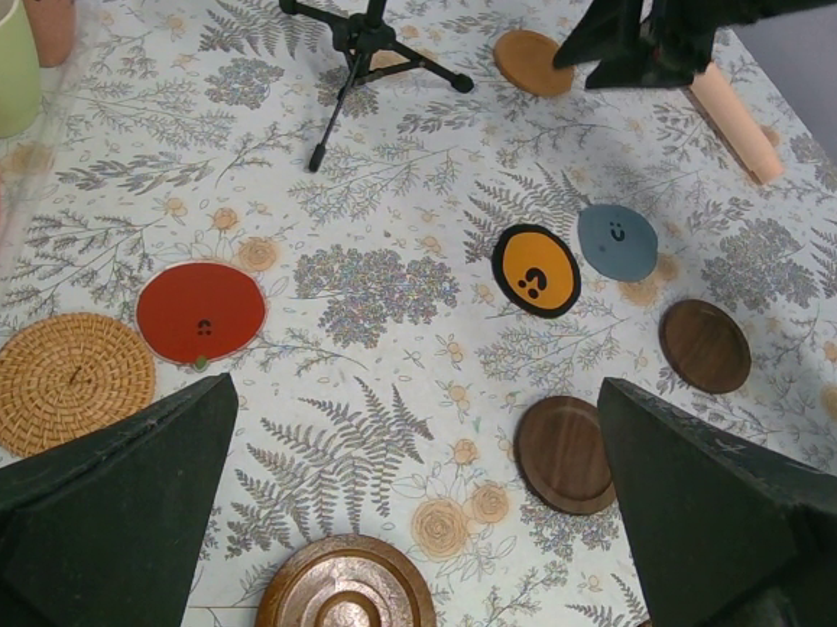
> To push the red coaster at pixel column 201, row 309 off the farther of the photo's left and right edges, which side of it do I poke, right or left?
Left
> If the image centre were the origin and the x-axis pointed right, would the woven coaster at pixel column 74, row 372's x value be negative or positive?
Negative
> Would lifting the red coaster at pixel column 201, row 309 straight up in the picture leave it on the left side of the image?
Yes
